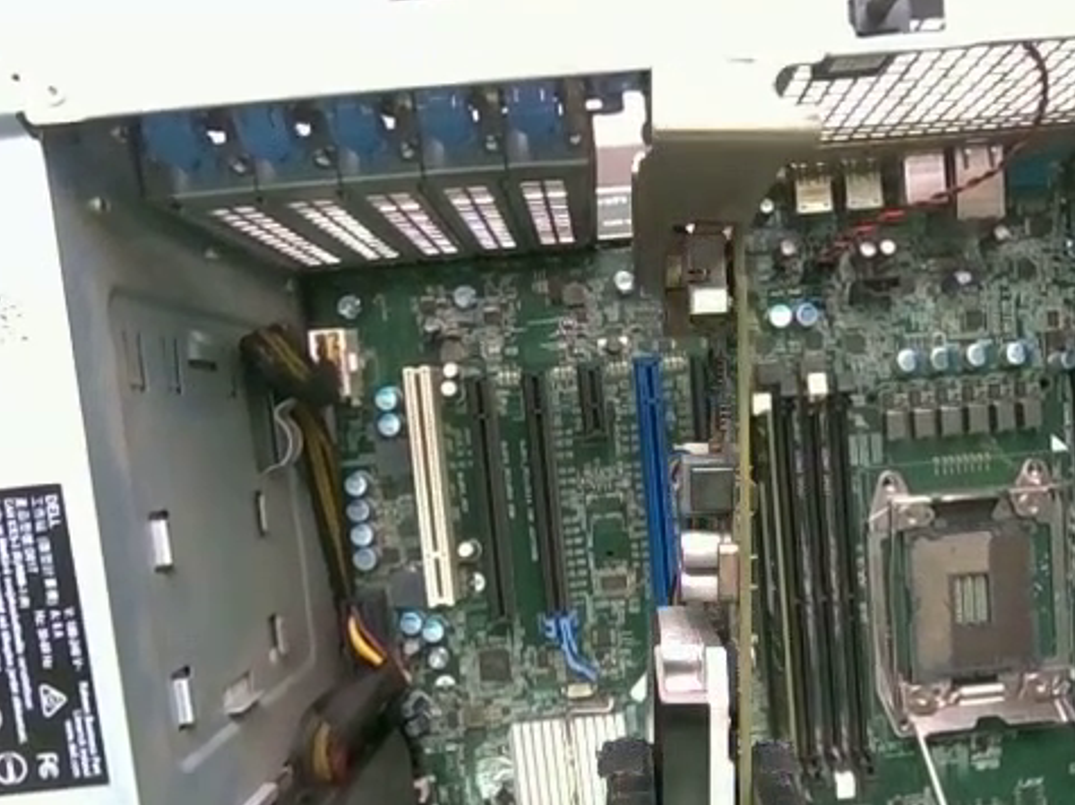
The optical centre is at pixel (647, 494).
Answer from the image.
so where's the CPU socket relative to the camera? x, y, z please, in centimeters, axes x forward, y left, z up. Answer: [34.1, -12.4, -3.4]
